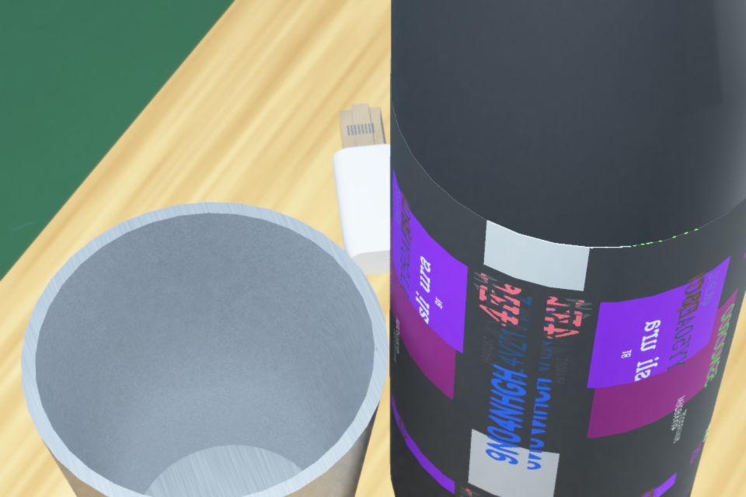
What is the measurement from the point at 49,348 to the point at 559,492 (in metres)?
0.11

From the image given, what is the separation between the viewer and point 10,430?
51.1cm

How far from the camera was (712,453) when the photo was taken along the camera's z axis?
1.661ft

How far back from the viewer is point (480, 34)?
331mm

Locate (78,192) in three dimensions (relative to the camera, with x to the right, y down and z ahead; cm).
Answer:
(-8.1, -1.5, 55.4)

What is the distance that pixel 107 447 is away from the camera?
0.47 meters

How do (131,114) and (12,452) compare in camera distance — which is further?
(131,114)

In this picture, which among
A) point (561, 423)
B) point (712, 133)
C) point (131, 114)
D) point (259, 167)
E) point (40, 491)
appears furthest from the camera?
point (131, 114)

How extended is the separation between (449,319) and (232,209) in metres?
0.07

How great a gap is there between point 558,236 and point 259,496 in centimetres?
8.7

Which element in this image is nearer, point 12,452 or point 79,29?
point 12,452

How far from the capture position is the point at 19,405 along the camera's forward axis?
0.52 meters

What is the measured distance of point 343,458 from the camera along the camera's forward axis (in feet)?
1.34

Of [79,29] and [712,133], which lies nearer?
[712,133]

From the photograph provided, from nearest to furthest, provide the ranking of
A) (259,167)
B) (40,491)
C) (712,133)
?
(712,133), (40,491), (259,167)

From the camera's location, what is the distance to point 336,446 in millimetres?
408

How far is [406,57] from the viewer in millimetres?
354

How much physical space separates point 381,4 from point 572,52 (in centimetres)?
27.2

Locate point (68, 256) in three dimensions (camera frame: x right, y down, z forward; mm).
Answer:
(-82, 2, 542)

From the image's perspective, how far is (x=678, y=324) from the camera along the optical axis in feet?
1.28

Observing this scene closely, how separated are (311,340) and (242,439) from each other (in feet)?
0.17

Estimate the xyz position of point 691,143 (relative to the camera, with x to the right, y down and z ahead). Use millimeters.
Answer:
(54, -18, 339)

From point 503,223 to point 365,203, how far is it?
177 millimetres
